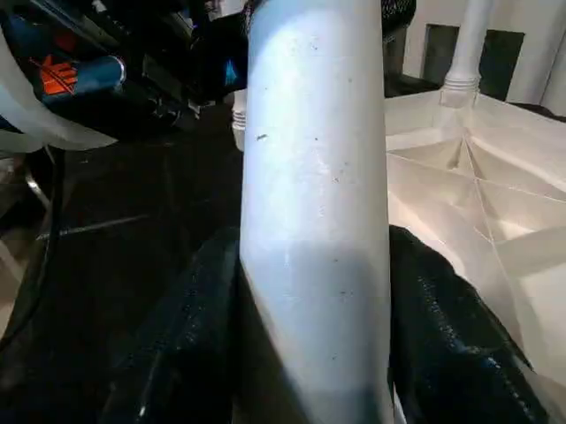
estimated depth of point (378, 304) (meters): 0.080
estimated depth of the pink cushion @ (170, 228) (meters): no pink cushion in this image
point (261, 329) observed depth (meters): 0.078
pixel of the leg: (318, 202)
